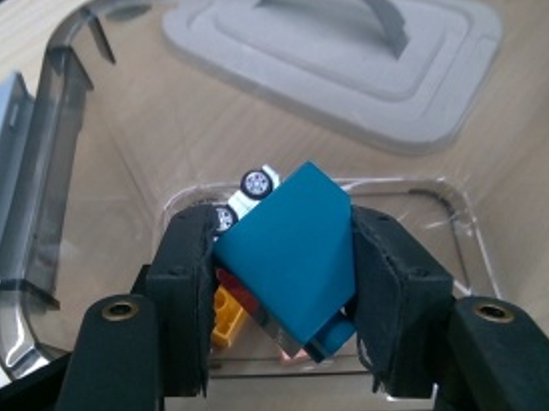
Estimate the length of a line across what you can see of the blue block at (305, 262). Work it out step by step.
Real span ~ 3.4 cm
Endpoints: (256, 206), (344, 306)
Span in pixels = sqrt((344 - 256)**2 + (306 - 206)**2) = 133 px
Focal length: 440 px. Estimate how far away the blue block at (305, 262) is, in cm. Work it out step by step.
Distance from the camera = focal length * real span / span in pixels = 440 * 3.4 / 133 = 11.2 cm
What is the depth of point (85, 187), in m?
0.17
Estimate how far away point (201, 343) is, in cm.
8.0
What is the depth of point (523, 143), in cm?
23.3
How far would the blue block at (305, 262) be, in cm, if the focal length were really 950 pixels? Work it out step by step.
Distance from the camera = focal length * real span / span in pixels = 950 * 3.4 / 133 = 24.3 cm
